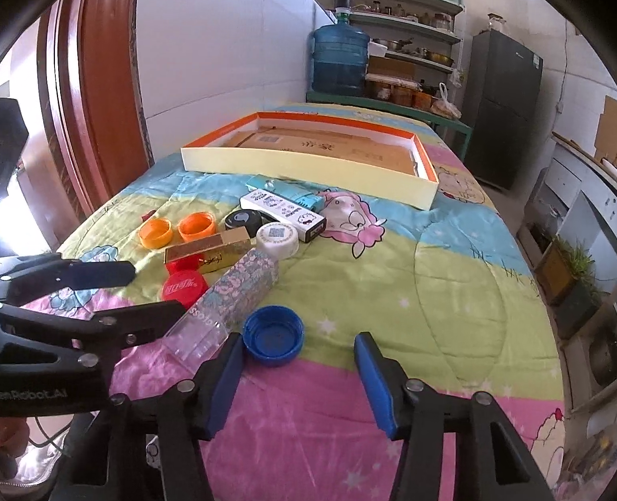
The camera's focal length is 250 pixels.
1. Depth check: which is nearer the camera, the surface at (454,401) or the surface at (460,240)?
surface at (454,401)
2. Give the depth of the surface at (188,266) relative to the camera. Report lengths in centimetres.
14.8
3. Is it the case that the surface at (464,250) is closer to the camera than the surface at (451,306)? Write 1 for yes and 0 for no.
0
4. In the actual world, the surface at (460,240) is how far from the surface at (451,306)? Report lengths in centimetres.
8.8
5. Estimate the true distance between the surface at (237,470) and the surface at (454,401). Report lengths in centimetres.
9.3
